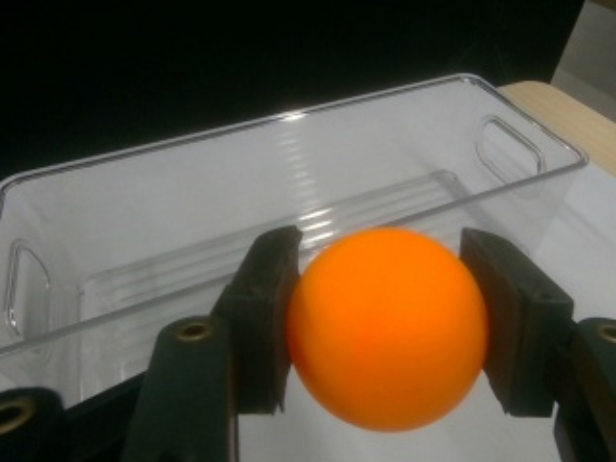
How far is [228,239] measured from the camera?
0.261 metres

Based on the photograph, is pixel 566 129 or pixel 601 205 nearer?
pixel 601 205

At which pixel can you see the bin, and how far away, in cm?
(251, 222), 26.7 cm

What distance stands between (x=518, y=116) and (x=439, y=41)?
1158mm

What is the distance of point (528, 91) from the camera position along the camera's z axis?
41.6cm

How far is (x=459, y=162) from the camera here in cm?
28.3

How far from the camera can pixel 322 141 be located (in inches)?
9.55

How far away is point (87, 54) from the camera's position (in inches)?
36.34

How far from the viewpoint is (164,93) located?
1.038 metres

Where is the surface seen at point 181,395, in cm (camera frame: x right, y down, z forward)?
(-1.6, 2.0, 5.3)

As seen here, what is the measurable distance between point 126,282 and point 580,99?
6.465 feet

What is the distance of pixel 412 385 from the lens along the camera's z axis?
6.7 cm

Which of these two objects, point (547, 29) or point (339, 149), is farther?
point (547, 29)

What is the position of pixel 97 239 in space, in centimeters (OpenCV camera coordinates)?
(-11.3, 0.5, 23.4)

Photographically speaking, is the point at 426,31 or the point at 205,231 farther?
the point at 426,31

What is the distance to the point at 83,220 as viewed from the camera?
0.730 feet

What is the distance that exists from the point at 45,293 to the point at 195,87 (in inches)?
37.44

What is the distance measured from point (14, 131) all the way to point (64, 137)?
9.5cm

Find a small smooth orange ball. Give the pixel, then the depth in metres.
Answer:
[387,326], 0.067 metres
